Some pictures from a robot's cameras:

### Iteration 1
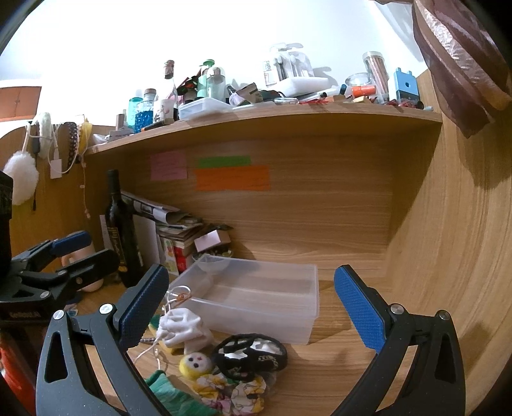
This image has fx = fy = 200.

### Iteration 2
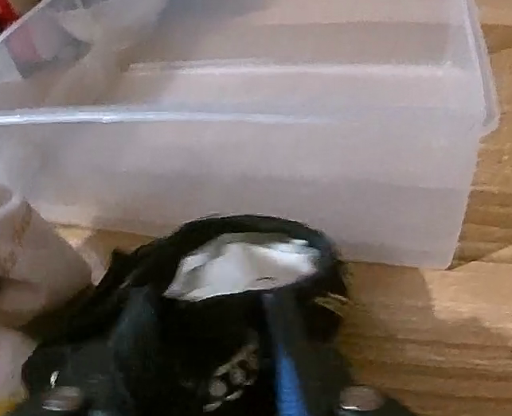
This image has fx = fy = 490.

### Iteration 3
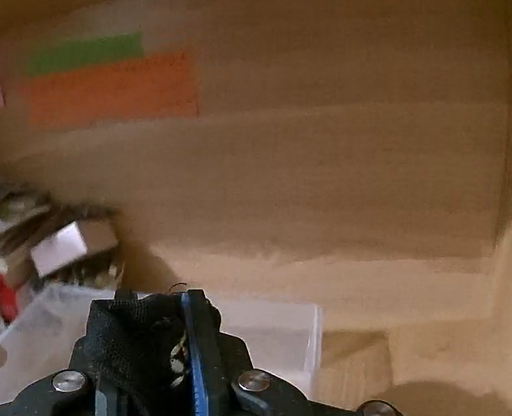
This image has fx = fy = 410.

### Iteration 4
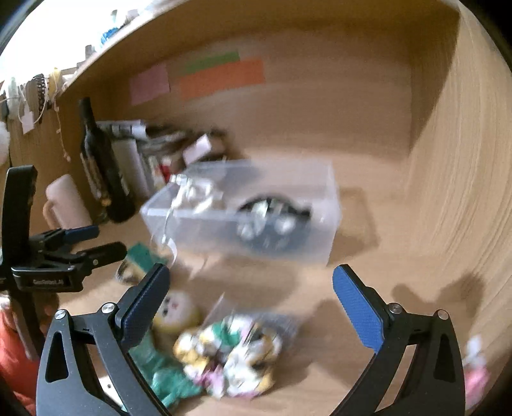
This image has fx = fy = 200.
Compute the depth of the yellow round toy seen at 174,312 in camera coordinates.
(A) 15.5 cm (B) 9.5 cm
A
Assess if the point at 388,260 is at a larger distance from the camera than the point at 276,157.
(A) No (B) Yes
A
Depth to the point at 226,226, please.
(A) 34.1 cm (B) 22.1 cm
B
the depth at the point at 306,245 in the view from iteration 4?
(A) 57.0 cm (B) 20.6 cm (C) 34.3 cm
B
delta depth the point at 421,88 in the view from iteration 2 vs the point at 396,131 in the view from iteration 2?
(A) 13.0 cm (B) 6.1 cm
A
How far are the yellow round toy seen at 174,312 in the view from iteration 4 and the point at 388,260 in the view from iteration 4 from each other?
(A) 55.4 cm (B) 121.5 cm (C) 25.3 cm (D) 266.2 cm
C
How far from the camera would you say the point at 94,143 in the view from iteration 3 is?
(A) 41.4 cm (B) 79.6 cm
A
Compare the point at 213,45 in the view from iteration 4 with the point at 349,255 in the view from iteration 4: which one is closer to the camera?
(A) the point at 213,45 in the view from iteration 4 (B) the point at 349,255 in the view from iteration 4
B
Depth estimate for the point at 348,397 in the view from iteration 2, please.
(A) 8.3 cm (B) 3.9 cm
A
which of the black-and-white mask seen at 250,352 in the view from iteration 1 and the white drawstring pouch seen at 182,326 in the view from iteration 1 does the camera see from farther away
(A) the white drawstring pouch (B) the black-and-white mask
A
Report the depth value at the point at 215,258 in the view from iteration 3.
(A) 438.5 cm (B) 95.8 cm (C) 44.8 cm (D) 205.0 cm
C
